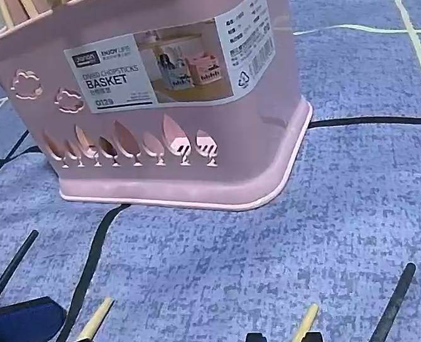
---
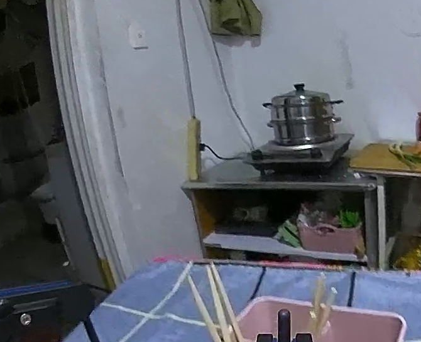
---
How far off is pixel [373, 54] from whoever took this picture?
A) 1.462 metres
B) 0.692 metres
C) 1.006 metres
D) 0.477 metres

A

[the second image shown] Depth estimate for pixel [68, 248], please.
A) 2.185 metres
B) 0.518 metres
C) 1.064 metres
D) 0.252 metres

A

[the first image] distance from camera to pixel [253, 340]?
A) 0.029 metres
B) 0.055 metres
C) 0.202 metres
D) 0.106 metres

D

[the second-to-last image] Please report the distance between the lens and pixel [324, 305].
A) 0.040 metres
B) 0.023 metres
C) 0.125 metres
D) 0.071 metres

C

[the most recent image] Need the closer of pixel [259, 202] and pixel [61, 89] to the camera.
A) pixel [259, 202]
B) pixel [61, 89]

B

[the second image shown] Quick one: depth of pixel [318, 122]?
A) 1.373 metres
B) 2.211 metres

A

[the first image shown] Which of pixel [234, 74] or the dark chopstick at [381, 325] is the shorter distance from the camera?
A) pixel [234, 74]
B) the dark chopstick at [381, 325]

B

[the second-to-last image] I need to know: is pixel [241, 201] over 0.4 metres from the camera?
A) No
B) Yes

A

